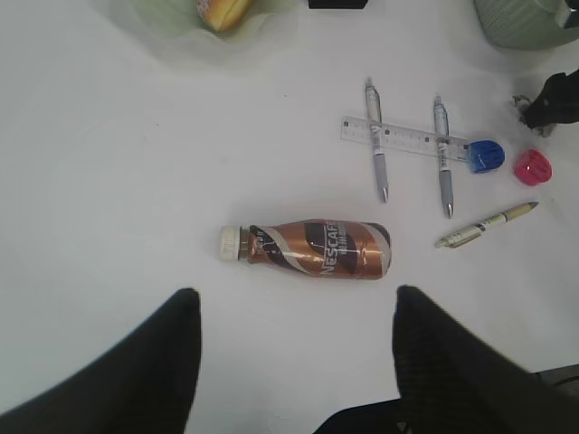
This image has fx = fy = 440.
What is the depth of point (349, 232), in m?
0.42
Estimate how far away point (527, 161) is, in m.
0.53
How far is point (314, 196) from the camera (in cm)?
47.9
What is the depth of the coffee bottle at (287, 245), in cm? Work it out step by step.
Real size ≈ 16.3 cm
Edges: (219, 241), (391, 253)
Size in the image = √((391 − 219)² + (253 − 241)²) = 172 px
Distance from the camera = focal length × real size / size in the image = 440 × 16.3 / 172 = 41.7 cm
